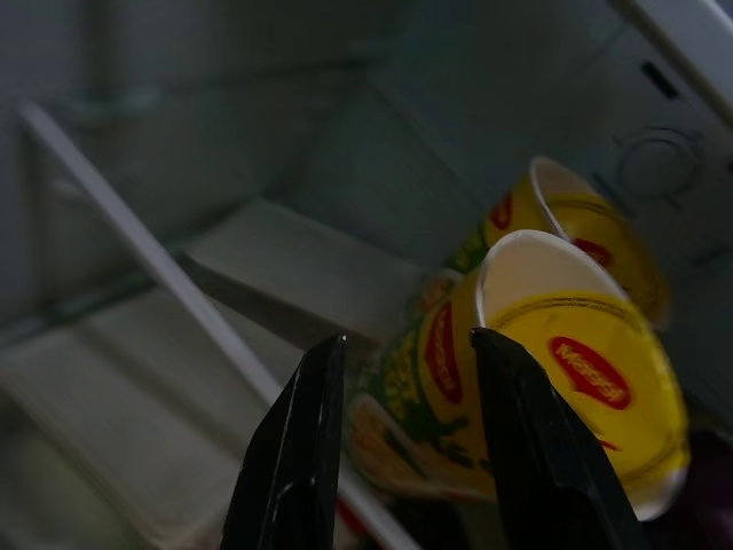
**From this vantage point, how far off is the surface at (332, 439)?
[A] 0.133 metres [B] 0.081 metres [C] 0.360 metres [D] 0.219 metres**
[B]

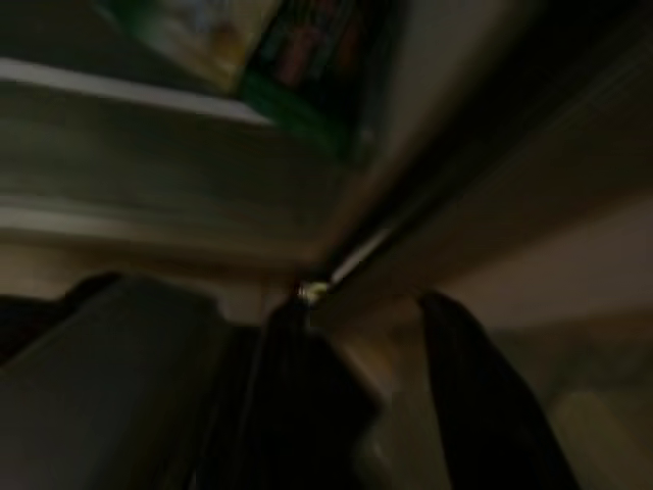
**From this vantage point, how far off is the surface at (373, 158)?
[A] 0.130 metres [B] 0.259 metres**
[B]

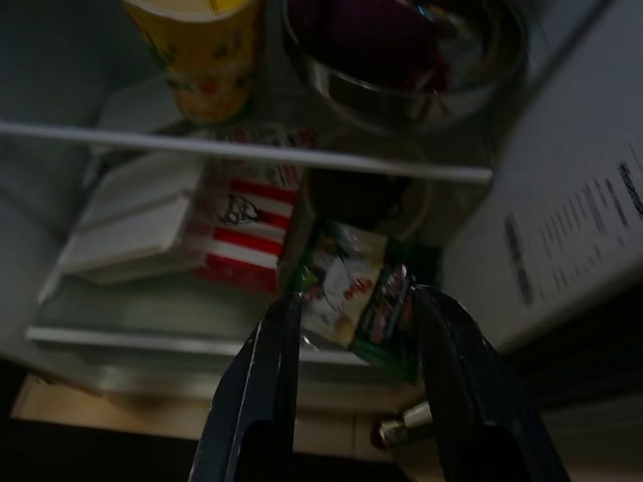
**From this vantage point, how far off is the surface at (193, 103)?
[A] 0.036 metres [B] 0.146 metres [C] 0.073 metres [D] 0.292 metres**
[D]

